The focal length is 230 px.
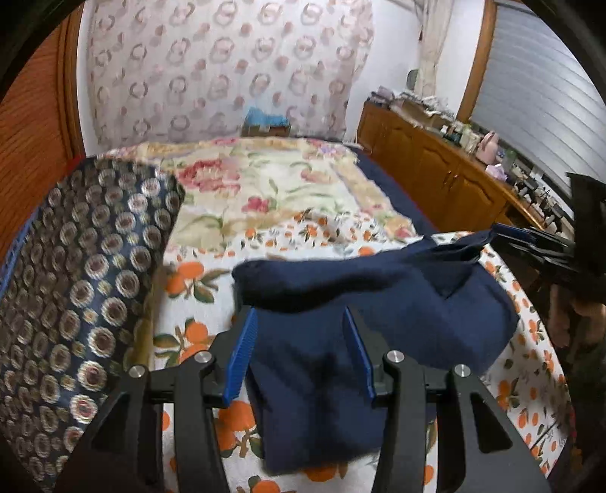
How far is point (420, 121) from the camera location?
1302 mm

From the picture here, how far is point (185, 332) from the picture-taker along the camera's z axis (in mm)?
163

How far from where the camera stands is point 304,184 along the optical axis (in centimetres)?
87.2

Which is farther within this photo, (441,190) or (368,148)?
(368,148)

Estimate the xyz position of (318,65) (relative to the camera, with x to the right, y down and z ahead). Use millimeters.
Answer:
(138, -1447, 1375)

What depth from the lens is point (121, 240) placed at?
0.374ft

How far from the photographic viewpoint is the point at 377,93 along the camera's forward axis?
159.7 cm

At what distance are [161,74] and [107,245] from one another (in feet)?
5.861

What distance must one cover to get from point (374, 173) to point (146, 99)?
165.5 centimetres

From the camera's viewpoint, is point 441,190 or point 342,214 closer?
point 342,214

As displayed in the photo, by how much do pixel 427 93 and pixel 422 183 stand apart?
0.873 m

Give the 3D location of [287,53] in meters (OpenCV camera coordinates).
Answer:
(-0.098, -1.474, 1.262)

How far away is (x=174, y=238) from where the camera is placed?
55.6 centimetres

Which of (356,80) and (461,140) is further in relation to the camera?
(356,80)

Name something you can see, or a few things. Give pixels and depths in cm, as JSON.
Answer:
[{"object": "wooden cabinet", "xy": [447, 182], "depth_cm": 118.0}, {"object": "floral quilt", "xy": [273, 189], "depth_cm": 81.4}, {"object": "navy blue garment", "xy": [378, 310], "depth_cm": 16.2}]

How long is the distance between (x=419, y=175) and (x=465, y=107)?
0.763 metres

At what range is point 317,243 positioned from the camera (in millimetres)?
630

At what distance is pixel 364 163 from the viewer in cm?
114.3
